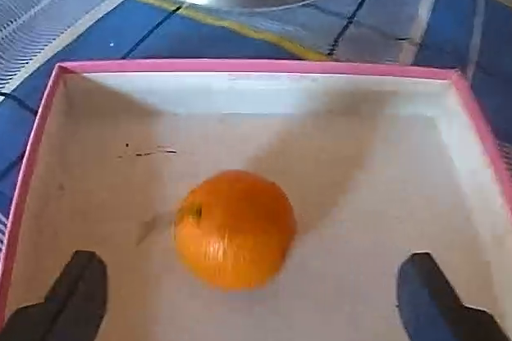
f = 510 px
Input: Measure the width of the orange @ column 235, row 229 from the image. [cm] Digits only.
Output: 4.0
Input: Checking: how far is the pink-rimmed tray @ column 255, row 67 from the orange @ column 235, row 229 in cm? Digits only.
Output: 9.1
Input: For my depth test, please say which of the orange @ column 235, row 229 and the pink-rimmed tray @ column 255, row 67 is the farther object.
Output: pink-rimmed tray
